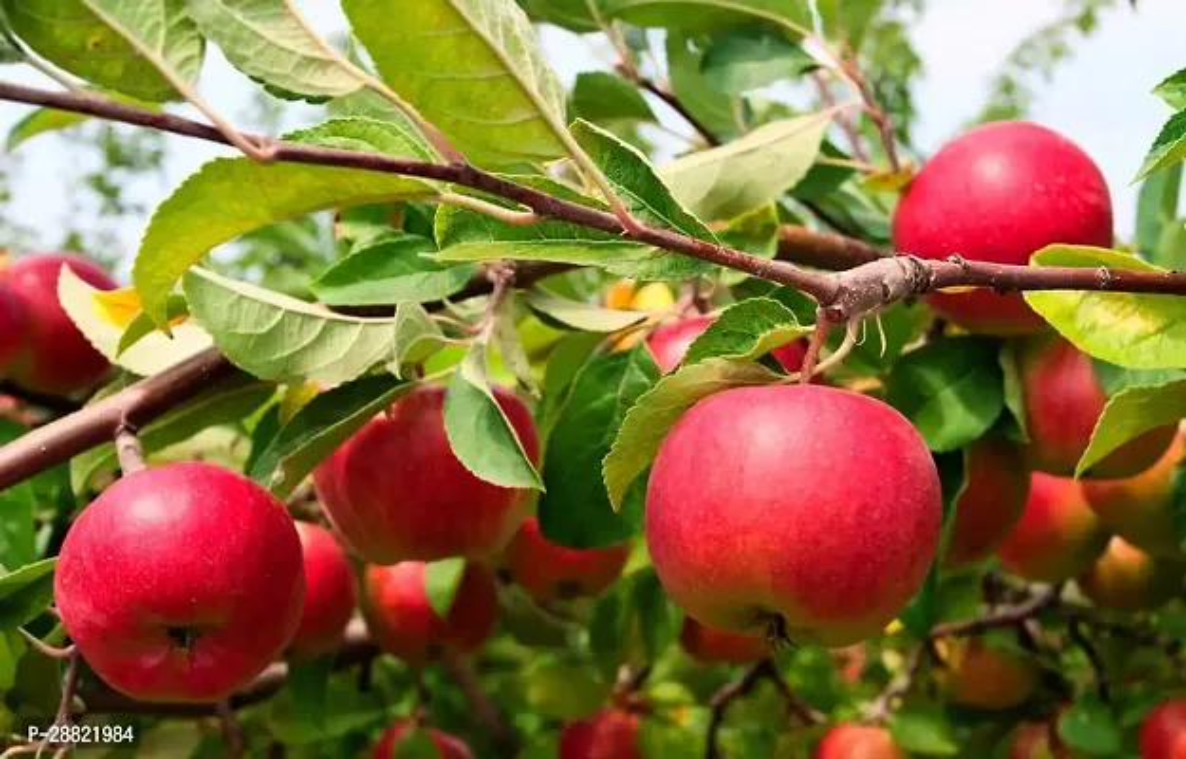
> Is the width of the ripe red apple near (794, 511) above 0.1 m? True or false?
False
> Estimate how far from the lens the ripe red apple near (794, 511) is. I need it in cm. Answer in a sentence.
The ripe red apple near (794, 511) lies at roughly 48.5 cm from the camera.
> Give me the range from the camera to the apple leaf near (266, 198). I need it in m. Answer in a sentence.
The apple leaf near (266, 198) has a depth from the camera of 0.467 m.
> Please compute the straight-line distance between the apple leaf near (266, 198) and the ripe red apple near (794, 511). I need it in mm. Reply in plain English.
Straight-line distance, the apple leaf near (266, 198) to the ripe red apple near (794, 511): 158 mm.
